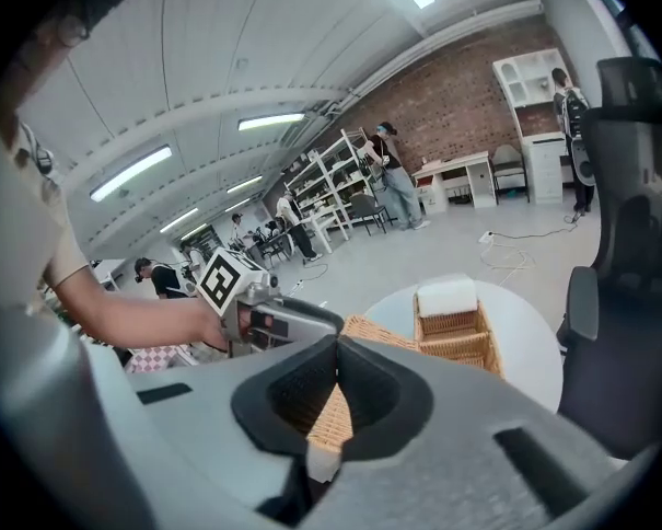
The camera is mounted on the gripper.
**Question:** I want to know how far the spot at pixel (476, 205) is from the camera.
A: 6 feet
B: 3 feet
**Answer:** A: 6 feet

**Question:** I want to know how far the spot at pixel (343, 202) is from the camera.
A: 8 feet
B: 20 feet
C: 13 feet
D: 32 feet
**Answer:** C: 13 feet

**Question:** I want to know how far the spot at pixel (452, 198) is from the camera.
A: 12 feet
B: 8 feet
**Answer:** B: 8 feet

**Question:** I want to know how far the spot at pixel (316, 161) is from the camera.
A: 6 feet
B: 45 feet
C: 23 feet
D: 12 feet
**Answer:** D: 12 feet

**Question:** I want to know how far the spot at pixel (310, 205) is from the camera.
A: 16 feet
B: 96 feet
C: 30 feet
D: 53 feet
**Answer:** A: 16 feet

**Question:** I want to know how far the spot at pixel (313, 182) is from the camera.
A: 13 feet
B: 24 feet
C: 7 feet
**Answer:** A: 13 feet

